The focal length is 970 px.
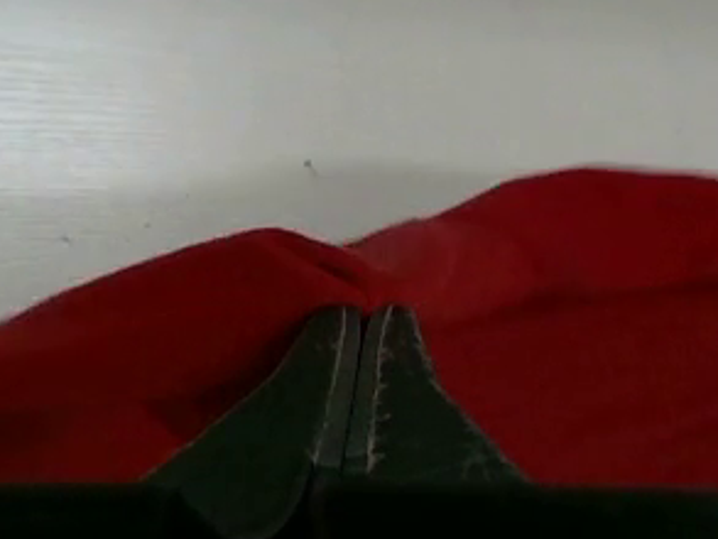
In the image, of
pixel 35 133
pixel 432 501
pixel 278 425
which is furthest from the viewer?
pixel 35 133

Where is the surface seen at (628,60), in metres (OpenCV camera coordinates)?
(0.172, -0.133, 0.599)

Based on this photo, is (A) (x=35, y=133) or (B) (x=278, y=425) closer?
(B) (x=278, y=425)

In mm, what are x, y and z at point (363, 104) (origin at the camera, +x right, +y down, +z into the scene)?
(3, -87, 504)

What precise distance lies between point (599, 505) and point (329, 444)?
0.192 feet

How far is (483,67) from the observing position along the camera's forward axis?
542 millimetres

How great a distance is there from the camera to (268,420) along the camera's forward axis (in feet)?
0.323

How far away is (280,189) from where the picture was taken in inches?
18.84

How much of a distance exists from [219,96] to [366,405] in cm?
38.2

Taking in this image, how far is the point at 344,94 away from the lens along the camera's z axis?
1.633ft

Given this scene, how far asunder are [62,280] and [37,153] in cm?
5.7

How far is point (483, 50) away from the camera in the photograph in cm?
54.3

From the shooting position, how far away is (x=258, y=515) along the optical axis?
71mm

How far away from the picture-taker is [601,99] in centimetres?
58.6

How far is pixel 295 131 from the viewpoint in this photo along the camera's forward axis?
0.483 m

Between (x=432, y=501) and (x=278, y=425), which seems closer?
(x=432, y=501)

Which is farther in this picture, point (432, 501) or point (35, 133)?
point (35, 133)

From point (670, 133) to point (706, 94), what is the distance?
0.158ft

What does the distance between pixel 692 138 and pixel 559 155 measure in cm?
11.7

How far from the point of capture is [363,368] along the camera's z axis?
4.49 inches

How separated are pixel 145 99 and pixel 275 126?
6.6cm

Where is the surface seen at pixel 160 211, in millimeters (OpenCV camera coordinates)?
(-91, -27, 449)

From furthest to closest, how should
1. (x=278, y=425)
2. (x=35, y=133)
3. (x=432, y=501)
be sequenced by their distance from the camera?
(x=35, y=133)
(x=278, y=425)
(x=432, y=501)
